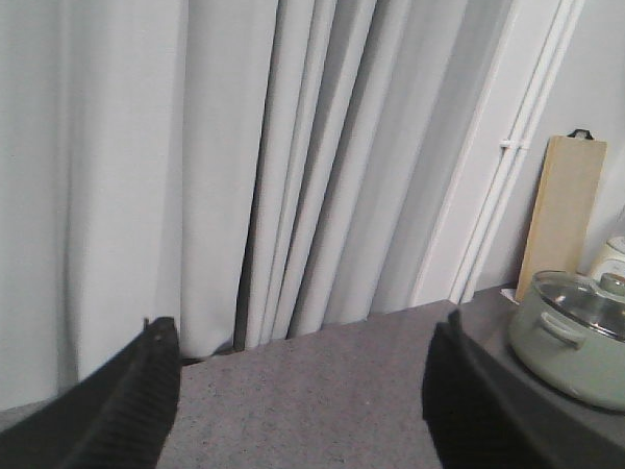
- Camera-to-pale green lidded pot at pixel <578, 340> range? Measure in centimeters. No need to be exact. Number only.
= 81
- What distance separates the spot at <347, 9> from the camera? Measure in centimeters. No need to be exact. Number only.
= 65
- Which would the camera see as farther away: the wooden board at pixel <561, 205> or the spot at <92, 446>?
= wooden board at pixel <561, 205>
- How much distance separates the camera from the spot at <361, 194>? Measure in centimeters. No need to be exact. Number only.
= 83
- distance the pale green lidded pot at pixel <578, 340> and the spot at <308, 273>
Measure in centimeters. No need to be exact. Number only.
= 43
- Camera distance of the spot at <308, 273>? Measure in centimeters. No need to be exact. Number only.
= 82
